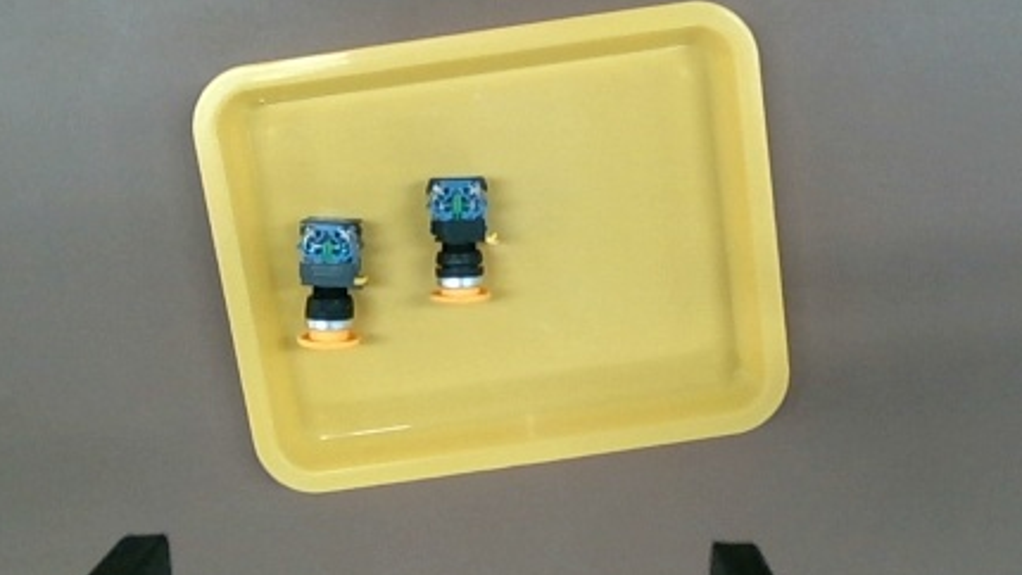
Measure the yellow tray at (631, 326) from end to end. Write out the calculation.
Real size: about 33.5 cm
Edge pixels: (224, 288), (770, 209)
Size in the image = sqrt((770 - 224)^2 + (288 - 209)^2) = 552 px
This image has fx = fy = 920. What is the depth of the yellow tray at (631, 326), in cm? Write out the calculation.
Distance from the camera = focal length * real size / size in the image = 920 * 33.5 / 552 = 55.8 cm
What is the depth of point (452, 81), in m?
0.56
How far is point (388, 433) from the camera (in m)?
0.60
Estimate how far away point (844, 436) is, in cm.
60.1
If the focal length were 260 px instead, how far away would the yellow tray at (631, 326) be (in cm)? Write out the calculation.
Distance from the camera = focal length * real size / size in the image = 260 * 33.5 / 552 = 15.8 cm
